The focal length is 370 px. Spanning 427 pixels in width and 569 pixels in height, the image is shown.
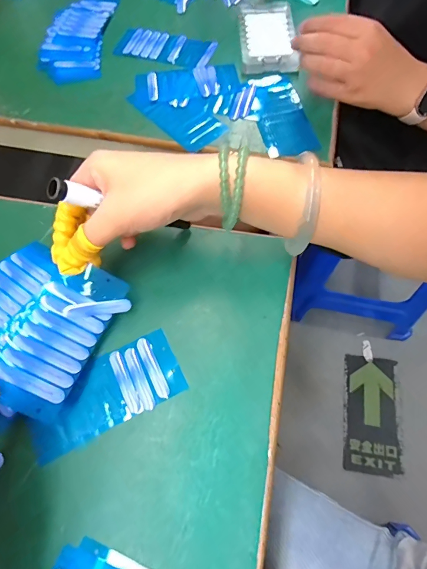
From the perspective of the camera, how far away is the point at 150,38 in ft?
1.552

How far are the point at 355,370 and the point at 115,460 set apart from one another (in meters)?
0.924

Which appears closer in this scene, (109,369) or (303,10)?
(109,369)

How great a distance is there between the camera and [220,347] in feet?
0.997

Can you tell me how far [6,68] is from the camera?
1.554 ft

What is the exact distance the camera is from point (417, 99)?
1.268 feet

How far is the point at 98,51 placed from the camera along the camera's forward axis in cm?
46.6

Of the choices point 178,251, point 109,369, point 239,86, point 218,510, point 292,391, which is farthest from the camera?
point 292,391

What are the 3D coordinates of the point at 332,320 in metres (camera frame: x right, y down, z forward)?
(0.351, 0.105, 1.099)

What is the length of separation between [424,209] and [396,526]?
3.136 ft

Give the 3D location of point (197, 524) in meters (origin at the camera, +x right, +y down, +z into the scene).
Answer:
(-0.010, 0.161, 0.249)

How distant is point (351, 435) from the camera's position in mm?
978

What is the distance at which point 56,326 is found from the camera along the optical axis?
0.284 meters

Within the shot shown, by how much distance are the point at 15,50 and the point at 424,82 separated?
0.502 metres

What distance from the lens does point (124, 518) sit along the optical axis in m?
0.252

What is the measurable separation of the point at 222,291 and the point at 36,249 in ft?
0.561

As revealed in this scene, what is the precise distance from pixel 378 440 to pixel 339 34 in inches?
37.34

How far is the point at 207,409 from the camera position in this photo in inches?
11.09

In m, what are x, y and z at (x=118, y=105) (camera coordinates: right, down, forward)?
(-0.108, -0.202, 0.420)

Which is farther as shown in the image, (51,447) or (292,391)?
(292,391)

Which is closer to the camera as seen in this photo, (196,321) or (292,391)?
(196,321)

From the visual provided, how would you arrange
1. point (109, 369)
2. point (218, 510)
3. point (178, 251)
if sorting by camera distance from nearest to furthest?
point (218, 510)
point (109, 369)
point (178, 251)

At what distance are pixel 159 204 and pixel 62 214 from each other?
7.9 cm
